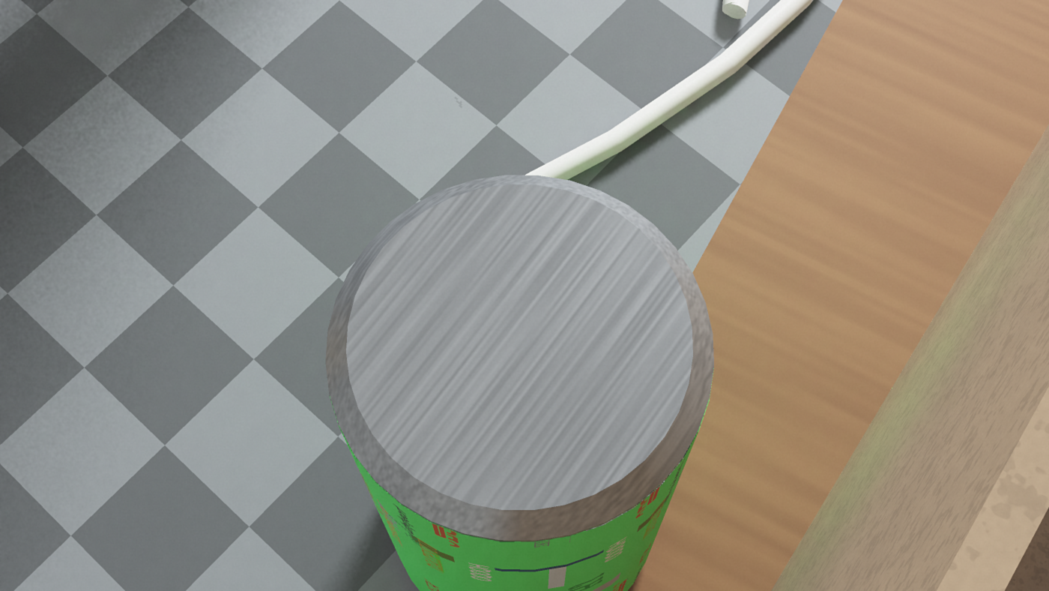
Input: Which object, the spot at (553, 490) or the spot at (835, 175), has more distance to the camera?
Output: The spot at (835, 175) is further.
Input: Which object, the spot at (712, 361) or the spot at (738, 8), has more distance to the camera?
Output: The spot at (738, 8) is further.
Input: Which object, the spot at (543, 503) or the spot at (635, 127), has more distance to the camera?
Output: The spot at (635, 127) is further.
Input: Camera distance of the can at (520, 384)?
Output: About 22.0 cm.
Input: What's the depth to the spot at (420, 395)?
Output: I'd say 21.9 cm.
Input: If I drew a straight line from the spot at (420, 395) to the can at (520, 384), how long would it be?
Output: I'd say 1.6 cm.
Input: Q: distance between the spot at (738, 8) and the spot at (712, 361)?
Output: I get 19.0 cm.
